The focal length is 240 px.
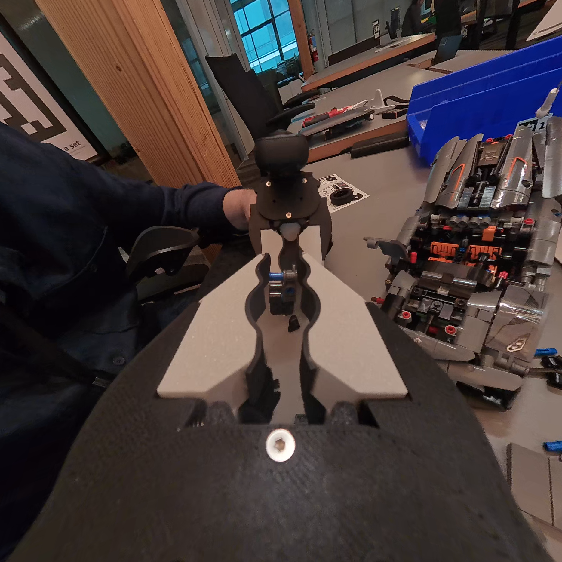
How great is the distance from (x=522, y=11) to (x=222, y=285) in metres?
4.565

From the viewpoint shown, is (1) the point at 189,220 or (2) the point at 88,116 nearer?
(1) the point at 189,220

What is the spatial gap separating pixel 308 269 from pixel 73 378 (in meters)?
0.315

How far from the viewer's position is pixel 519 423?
0.525 feet

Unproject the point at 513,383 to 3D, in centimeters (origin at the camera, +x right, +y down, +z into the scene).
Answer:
(14.5, 6.4, 15.0)

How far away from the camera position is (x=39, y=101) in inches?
22.38

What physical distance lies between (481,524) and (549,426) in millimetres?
188

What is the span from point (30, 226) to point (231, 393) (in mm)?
364

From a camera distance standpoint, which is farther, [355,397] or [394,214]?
[394,214]

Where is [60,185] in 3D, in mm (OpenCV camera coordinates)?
(-289, -126, 320)

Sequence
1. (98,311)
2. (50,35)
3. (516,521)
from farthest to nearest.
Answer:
(50,35), (98,311), (516,521)

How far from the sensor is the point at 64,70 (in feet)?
8.183

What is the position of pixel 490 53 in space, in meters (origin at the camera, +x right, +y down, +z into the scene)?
(0.712, -0.770, 0.801)

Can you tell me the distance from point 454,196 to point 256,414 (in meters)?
0.285

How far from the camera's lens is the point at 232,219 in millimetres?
404

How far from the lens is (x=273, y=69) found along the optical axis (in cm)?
474.0

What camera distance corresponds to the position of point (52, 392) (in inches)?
10.33

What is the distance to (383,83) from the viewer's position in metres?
1.077

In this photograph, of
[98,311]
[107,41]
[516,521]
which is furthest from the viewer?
[107,41]

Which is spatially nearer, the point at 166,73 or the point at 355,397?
the point at 355,397

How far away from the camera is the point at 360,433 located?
52mm

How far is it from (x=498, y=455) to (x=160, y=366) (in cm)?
21.0

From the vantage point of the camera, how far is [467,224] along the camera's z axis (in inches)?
8.79
